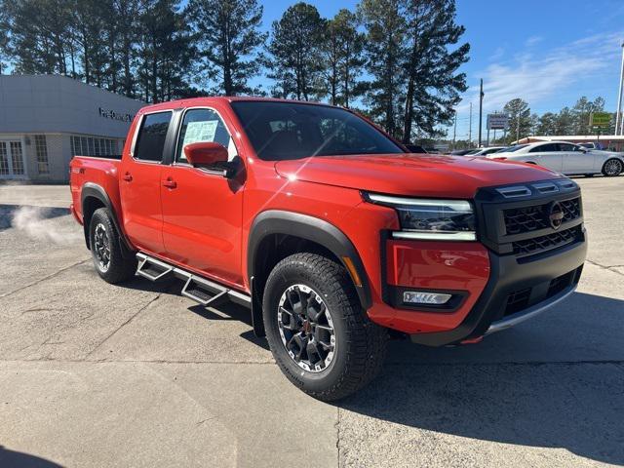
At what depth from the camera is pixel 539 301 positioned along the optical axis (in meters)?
2.87

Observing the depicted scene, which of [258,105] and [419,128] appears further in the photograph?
[419,128]

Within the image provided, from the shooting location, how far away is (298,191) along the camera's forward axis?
113 inches

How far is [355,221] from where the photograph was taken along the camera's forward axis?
2551 millimetres

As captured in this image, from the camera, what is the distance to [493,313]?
2.48 m

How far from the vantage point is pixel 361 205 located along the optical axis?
8.32ft

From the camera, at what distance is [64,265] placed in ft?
21.7

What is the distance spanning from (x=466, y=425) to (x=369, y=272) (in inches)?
43.3

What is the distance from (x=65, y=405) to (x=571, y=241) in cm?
340

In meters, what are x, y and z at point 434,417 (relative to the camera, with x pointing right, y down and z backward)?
(0.73, 1.10, -2.82)

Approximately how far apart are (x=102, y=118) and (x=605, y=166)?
27687 millimetres

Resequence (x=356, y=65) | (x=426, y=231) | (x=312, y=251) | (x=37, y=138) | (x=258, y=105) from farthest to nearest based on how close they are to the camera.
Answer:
(x=356, y=65), (x=37, y=138), (x=258, y=105), (x=312, y=251), (x=426, y=231)

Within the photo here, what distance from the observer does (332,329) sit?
2.79m

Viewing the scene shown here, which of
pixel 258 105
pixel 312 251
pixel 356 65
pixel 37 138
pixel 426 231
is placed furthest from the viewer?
pixel 356 65

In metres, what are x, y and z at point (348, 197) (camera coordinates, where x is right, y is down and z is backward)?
(0.20, -0.20, -2.61)

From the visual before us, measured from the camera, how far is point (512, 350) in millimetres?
3713

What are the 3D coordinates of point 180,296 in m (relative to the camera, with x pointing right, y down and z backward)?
(-1.42, 0.68, -5.13)

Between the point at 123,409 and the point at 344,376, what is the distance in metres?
1.39

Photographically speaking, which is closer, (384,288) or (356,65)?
(384,288)

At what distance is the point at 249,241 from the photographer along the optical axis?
10.5ft

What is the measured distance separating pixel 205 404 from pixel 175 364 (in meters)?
0.66

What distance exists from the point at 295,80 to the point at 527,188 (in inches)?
1684

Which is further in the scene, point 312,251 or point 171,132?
point 171,132
